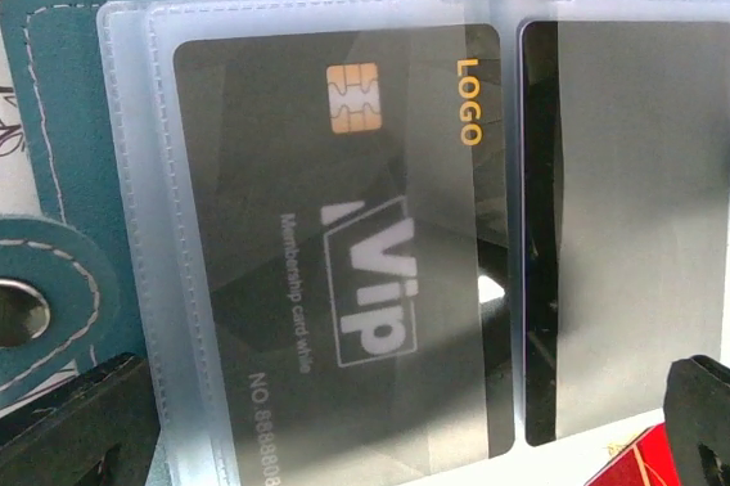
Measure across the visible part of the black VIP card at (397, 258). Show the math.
Physical size ~ 5.2 cm
Opposite edges: (208, 271), (505, 252)
Size in the image = sqrt((505 - 208)**2 + (271 - 252)**2) = 298 px
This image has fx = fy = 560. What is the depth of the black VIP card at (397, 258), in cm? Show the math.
Depth = focal length * physical size / size in the image = 560 * 5.2 / 298 = 9.8 cm
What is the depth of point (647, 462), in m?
0.146
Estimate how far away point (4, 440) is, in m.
0.063
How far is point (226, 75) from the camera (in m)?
0.084
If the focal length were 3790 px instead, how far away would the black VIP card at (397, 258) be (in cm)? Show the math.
Depth = focal length * physical size / size in the image = 3790 * 5.2 / 298 = 66.1 cm
